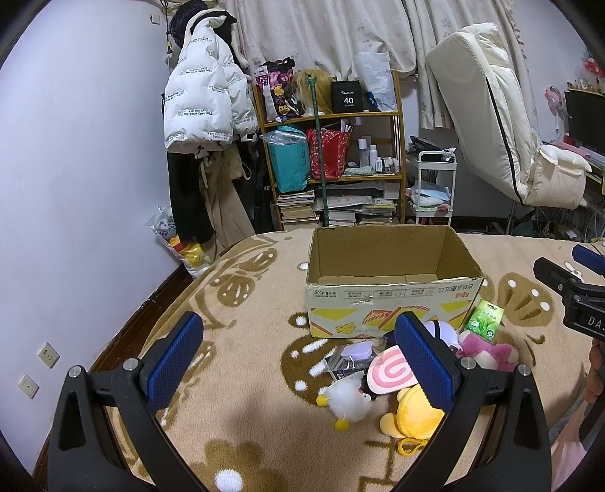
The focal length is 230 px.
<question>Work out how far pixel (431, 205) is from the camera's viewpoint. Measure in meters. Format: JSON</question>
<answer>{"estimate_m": 0.942}</answer>
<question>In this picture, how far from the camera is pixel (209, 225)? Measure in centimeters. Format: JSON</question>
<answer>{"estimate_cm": 113.0}</answer>
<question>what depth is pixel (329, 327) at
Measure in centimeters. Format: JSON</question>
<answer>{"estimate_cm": 31.4}</answer>
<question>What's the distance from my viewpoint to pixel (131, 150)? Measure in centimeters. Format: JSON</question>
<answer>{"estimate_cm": 89.1}</answer>
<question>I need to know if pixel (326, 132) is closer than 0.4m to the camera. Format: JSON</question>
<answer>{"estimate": false}</answer>
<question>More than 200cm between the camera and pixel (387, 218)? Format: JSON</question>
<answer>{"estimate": false}</answer>
